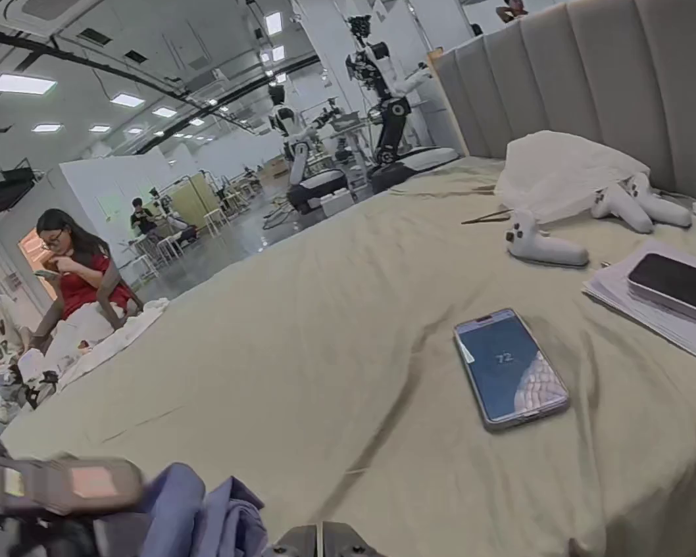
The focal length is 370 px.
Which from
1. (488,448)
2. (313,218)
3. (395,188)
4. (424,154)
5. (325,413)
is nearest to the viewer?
(488,448)

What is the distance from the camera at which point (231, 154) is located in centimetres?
708.3

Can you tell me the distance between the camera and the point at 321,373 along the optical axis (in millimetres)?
428

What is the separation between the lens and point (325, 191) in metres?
4.11

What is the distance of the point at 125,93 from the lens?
6.30 meters

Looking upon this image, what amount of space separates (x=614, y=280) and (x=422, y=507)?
0.32 meters

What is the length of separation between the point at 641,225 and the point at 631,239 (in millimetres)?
39

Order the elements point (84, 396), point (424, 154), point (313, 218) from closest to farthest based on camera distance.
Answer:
point (84, 396), point (424, 154), point (313, 218)

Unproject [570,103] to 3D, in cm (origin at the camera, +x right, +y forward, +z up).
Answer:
(44.2, 63.6, 37.7)

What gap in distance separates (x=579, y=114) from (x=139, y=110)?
8426mm

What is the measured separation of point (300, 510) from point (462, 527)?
132 mm

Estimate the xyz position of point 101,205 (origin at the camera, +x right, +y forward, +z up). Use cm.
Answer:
(-473.3, 631.4, 168.3)

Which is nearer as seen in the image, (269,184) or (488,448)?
(488,448)

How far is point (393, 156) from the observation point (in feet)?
9.25

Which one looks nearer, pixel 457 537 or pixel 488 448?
pixel 457 537

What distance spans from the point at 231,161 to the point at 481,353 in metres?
7.56

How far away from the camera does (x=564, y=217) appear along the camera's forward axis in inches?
21.39

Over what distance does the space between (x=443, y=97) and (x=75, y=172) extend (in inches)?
292.63

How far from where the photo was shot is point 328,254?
0.83 metres

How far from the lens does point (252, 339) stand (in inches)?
23.63

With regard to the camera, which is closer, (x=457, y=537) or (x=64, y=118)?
(x=457, y=537)

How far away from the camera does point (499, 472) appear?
226 millimetres

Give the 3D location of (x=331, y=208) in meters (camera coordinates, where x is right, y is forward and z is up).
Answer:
(-0.160, 3.715, 0.704)
